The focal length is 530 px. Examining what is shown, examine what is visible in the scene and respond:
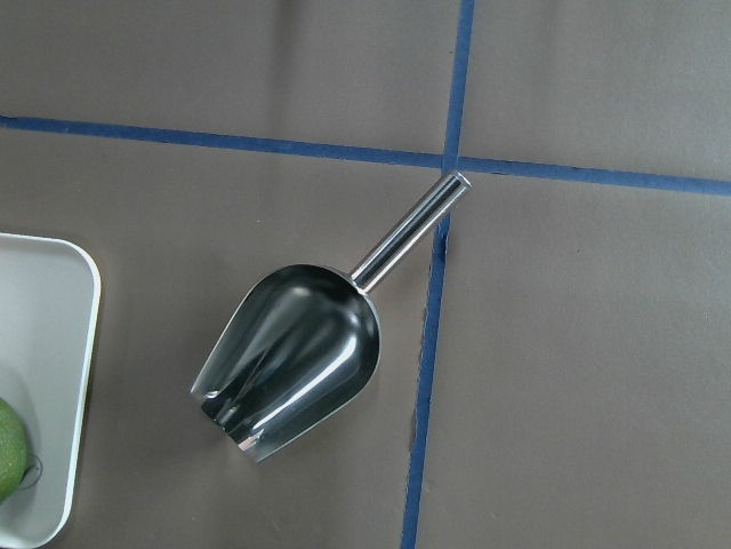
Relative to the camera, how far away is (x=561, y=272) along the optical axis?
37.5 centimetres

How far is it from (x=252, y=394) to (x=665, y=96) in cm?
35.7

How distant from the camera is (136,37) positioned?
40.1cm

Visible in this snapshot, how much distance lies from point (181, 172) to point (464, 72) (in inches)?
8.72

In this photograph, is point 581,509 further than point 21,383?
No

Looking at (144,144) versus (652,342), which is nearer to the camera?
(652,342)

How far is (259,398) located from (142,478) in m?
0.116

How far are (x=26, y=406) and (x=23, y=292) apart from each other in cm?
8.5

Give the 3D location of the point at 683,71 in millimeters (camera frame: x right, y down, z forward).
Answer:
(225, -143, 375)

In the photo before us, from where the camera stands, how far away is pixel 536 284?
37.5cm

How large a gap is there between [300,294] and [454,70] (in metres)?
0.197

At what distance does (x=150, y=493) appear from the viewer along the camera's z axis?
15.21 inches

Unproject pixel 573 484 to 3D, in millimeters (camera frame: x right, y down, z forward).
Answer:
(145, 148, 369)

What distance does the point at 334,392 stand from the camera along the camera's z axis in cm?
35.4

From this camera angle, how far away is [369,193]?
15.17 inches

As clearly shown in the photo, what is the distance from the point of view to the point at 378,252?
33.6 cm

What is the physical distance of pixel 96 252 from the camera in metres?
0.396

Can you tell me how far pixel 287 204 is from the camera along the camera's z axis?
38.9 centimetres

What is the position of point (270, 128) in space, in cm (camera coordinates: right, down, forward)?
(-7.2, -10.7, 39.2)

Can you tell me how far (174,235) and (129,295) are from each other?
56 mm
